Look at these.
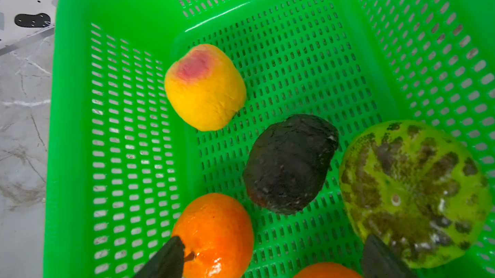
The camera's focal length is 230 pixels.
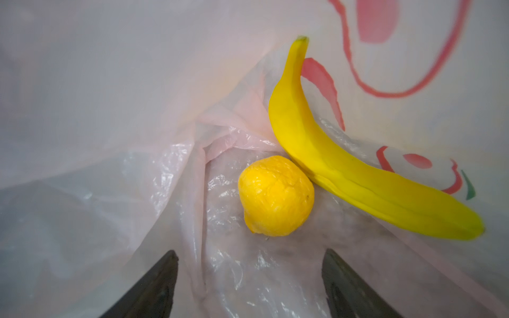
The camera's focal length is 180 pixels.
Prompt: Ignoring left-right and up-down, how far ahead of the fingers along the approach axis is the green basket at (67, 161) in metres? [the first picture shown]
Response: 0.052

